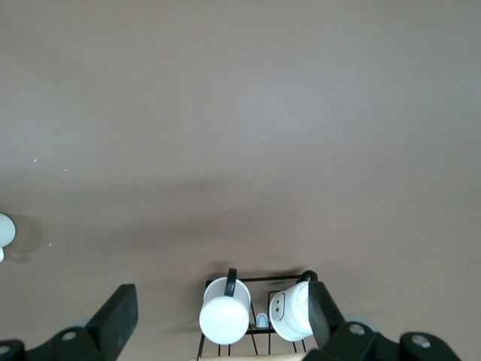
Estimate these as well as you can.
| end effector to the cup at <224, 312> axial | 0.313 m |
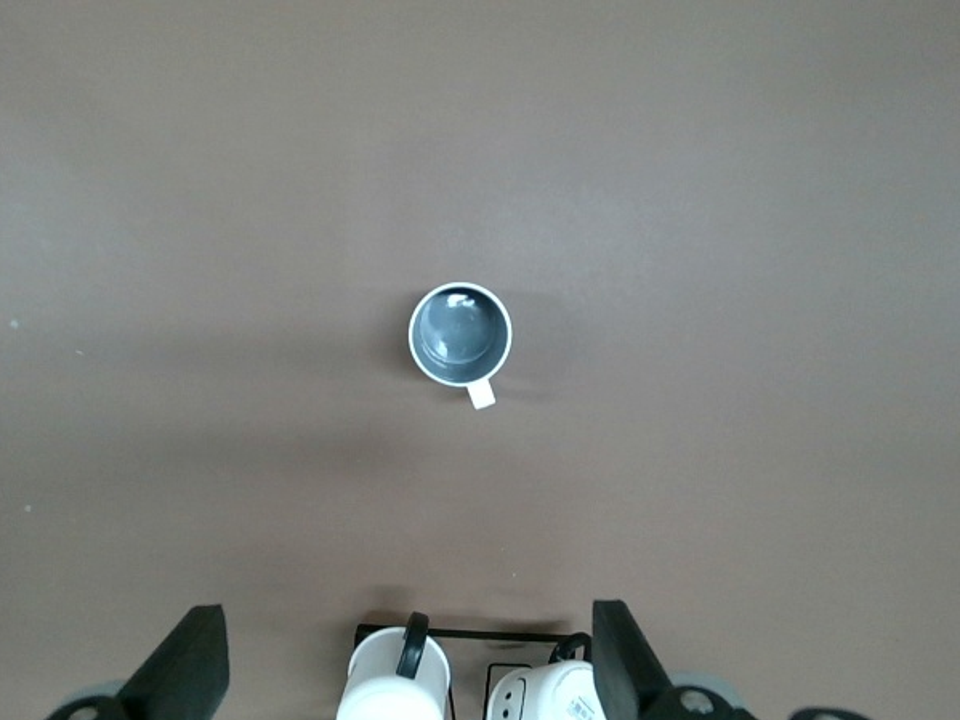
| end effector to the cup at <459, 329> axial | 0.428 m |
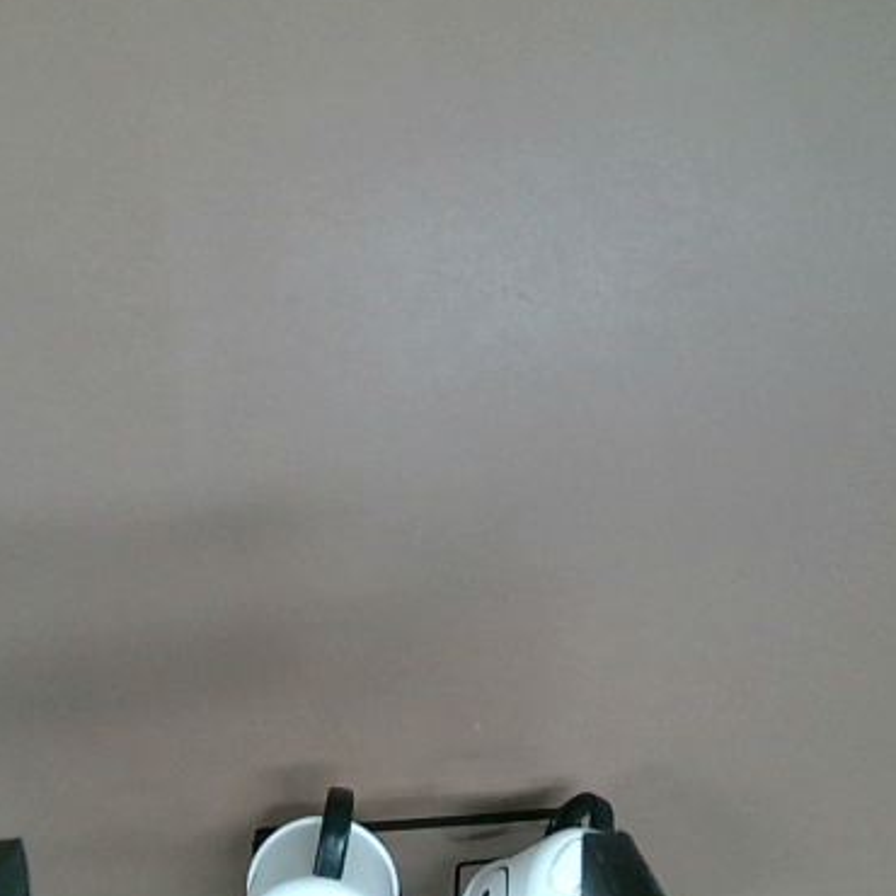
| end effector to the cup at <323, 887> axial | 0.322 m |
